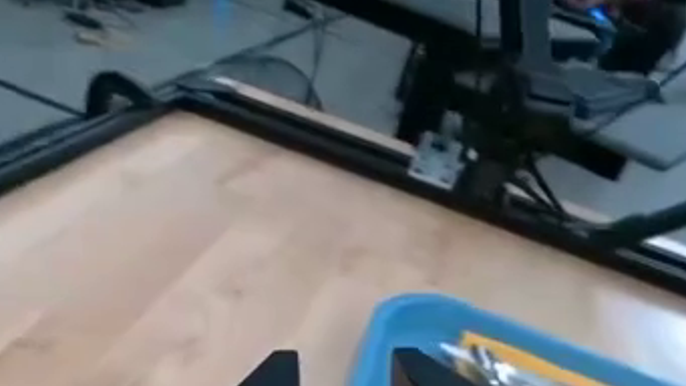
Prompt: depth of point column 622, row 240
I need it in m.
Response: The camera is 0.74 m from point column 622, row 240.

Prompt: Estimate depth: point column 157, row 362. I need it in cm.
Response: Roughly 38 cm from the viewpoint.

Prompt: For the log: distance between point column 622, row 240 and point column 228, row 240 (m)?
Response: The distance is about 0.45 m.

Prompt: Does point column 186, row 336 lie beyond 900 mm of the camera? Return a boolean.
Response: False

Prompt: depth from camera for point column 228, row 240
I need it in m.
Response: Its depth is about 0.54 m.

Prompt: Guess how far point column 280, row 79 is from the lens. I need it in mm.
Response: Its depth is about 2154 mm.

